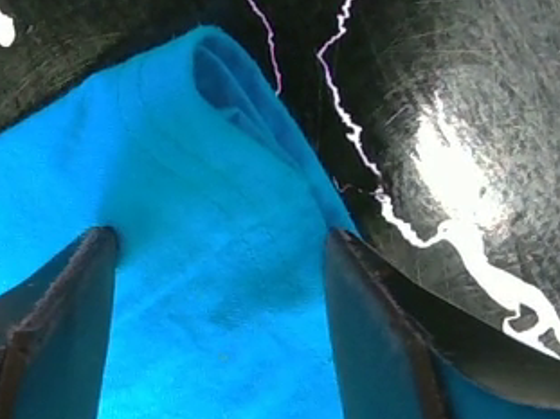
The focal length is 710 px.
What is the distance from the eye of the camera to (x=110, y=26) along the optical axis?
14.4 centimetres

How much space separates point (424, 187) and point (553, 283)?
0.04m

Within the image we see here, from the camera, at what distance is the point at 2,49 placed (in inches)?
5.76

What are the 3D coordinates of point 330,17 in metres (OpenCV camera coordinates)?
(0.010, -0.039, 0.142)

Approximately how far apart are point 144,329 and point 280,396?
0.124 feet

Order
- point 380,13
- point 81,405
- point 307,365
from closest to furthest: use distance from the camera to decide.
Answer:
point 81,405
point 380,13
point 307,365

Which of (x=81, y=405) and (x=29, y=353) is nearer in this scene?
(x=29, y=353)

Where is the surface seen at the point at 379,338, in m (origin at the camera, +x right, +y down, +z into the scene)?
(0.013, 0.018, 0.100)

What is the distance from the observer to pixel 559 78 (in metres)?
0.15

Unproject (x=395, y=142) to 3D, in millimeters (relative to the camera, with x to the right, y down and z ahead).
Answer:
(24, -14, 153)

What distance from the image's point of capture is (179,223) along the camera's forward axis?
156 millimetres

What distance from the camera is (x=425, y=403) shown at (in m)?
0.08

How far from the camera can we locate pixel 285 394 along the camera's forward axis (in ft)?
0.59

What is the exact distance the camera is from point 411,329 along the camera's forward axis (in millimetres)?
94

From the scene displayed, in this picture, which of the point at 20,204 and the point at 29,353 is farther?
the point at 20,204

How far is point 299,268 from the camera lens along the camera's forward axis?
0.16 metres

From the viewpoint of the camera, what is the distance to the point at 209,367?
17.7cm

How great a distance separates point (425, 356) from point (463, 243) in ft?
0.27

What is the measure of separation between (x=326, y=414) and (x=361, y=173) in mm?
65

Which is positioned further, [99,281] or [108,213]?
[108,213]

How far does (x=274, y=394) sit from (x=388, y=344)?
0.296ft

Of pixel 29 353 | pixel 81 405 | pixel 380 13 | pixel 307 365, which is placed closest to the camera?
pixel 29 353
